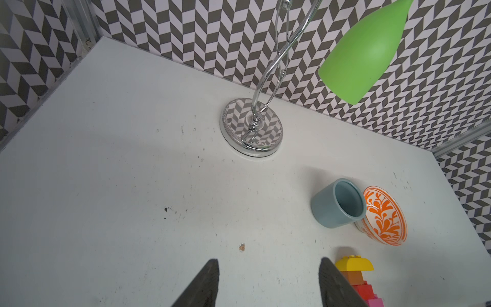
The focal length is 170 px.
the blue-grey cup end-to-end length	9.8 centimetres
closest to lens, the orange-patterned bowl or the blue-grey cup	the blue-grey cup
